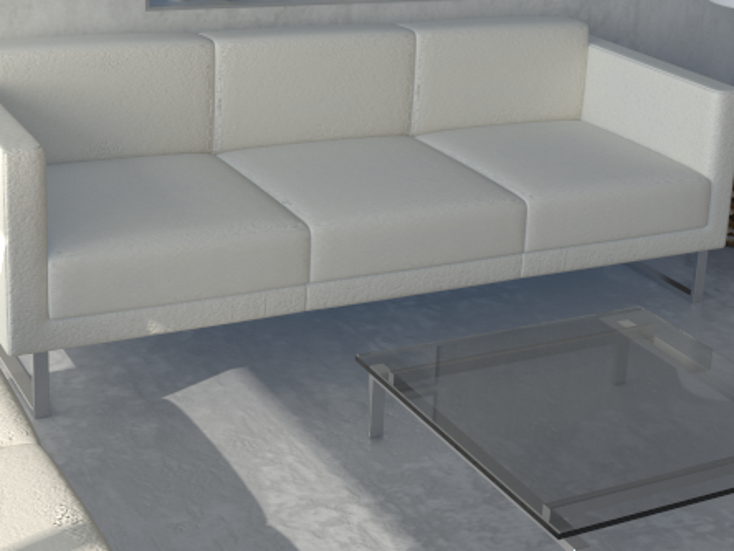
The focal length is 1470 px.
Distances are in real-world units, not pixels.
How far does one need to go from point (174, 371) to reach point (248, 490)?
575 mm

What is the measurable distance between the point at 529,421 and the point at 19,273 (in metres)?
1.07

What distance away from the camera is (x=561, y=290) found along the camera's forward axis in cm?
396

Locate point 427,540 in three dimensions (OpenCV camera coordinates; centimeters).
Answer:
(11, 49, 276)

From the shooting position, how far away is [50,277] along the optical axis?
306 cm

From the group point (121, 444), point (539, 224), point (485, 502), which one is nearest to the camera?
point (485, 502)

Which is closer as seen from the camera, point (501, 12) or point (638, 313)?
point (638, 313)

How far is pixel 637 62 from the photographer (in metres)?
3.99

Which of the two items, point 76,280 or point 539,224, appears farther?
point 539,224

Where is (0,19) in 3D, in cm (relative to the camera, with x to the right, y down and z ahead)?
(-89, -63, 367)

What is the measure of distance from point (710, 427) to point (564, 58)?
5.38 feet

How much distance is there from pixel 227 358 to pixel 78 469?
589 mm

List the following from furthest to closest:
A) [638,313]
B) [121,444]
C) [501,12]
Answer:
[501,12], [638,313], [121,444]

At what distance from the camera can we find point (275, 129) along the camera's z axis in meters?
3.83

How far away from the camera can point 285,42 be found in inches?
148

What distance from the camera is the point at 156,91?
365 centimetres

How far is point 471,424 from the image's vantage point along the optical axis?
109 inches

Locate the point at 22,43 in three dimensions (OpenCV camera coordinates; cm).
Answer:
(-81, -55, 352)

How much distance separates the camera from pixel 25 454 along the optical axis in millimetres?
2253

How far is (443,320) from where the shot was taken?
12.3 ft

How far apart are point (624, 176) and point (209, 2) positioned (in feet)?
3.97

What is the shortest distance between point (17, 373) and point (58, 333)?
0.93ft

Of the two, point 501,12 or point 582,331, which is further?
point 501,12
